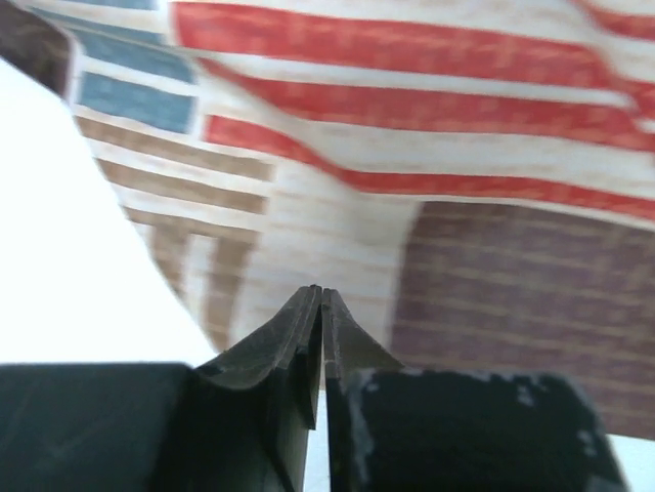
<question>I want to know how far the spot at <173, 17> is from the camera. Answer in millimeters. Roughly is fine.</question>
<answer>147 millimetres</answer>
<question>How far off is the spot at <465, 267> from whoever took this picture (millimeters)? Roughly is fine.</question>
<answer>171 millimetres</answer>
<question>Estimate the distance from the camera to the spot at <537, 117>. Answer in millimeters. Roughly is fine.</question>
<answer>152 millimetres</answer>
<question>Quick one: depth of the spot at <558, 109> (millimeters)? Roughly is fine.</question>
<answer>151 millimetres</answer>
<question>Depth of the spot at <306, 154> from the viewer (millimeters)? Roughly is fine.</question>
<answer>164 millimetres</answer>
